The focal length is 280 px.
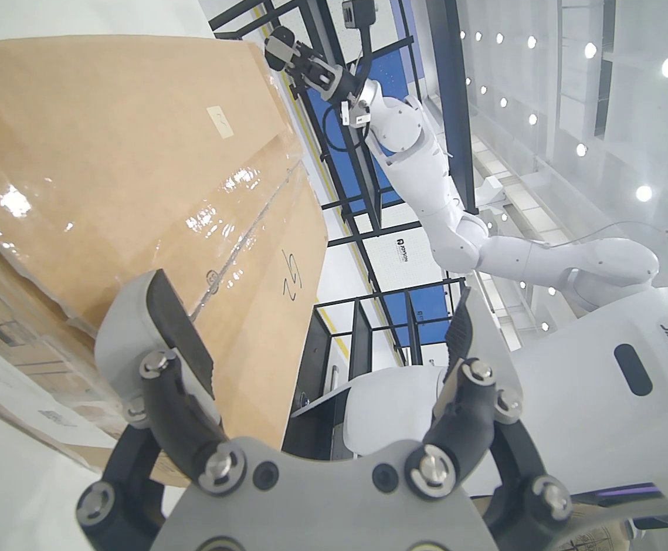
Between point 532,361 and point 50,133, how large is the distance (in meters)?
0.57

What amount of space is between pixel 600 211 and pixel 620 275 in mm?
4235

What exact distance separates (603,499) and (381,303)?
326.6 centimetres

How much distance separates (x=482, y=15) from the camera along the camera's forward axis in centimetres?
430.0

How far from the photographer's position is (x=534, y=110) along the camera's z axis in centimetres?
420.1

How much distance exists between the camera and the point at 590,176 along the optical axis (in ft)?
11.95

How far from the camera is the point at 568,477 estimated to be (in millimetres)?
342

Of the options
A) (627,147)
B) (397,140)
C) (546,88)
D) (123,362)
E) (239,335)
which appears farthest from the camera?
(546,88)

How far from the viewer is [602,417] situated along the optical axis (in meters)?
0.33

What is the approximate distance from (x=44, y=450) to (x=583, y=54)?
224.40 inches

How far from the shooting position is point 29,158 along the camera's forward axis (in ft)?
0.24

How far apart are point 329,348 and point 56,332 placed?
2126 mm

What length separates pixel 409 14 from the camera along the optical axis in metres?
2.23

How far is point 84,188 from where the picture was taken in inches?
3.52

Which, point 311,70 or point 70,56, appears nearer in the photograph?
point 70,56

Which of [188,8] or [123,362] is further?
[188,8]

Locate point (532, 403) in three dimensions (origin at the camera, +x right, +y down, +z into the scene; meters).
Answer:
(0.289, 0.186, 0.400)

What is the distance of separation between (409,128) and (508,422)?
51.8 centimetres

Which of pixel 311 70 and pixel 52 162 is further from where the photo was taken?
pixel 311 70

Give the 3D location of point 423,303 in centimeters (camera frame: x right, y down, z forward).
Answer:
(93.0, 29.4, 294.8)

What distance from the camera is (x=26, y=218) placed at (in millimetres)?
71

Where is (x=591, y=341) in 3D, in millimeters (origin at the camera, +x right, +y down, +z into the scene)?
(365, 93, 386)

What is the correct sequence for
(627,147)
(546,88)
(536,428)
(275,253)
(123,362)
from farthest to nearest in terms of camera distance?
(546,88) → (627,147) → (536,428) → (275,253) → (123,362)
